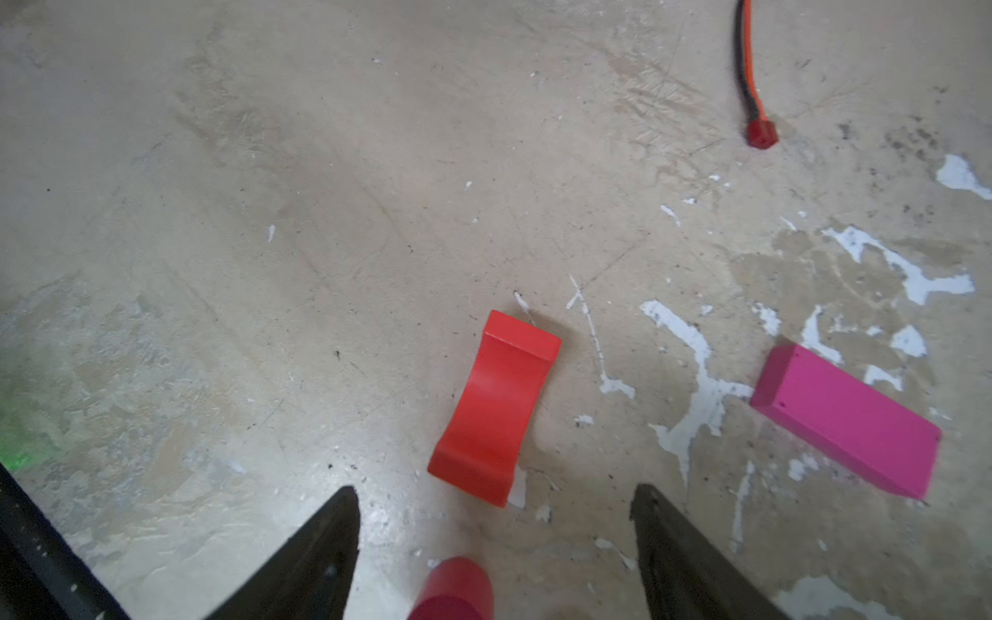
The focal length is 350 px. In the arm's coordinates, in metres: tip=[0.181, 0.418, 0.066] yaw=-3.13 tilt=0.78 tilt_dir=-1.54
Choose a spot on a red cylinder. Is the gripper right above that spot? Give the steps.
Red cylinder: at (453, 588)
Going straight down, the gripper lands at: (492, 489)
Error right in the image ≈ -0.013 m
Error up in the image ≈ -0.030 m
Image right, in the arm's axes = (cos(yaw), sin(yaw)) = (cos(-3.13), sin(-3.13)) = (-1.000, -0.012)
Image up, in the arm's axes = (-sin(yaw), cos(yaw)) = (0.012, -1.000)
Move = error right × image right + error up × image up = -0.013 × (-1.000, -0.012) + (-0.030) × (0.012, -1.000) = (0.013, 0.030) m
Target = tip + move = (0.181, 0.418) + (0.013, 0.030) = (0.194, 0.448) m
Distance to move = √(0.013² + 0.030²) = 0.033 m
Lined up (within 0.02 m)? 0.033 ≥ 0.02, so no
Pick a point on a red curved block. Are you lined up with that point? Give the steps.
Red curved block: at (496, 408)
Going straight down, the gripper lands at: (492, 489)
Error right in the image ≈ 0.001 m
Error up in the image ≈ 0.026 m
Image right, in the arm's axes = (cos(yaw), sin(yaw)) = (cos(-3.13), sin(-3.13)) = (-1.000, -0.012)
Image up, in the arm's axes = (-sin(yaw), cos(yaw)) = (0.012, -1.000)
Move = error right × image right + error up × image up = 0.001 × (-1.000, -0.012) + 0.026 × (0.012, -1.000) = (-0.001, -0.026) m
Target = tip + move = (0.181, 0.418) + (-0.001, -0.026) = (0.180, 0.392) m
Distance to move = √((-0.001)² + (-0.026)²) = 0.026 m
Lined up (within 0.02 m)? 0.026 ≥ 0.02, so no
